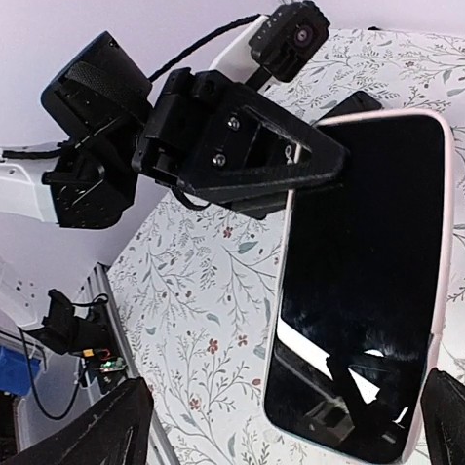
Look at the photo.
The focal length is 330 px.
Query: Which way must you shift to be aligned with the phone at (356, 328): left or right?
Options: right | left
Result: right
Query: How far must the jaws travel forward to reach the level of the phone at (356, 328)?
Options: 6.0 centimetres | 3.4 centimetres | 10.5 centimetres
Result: 3.4 centimetres
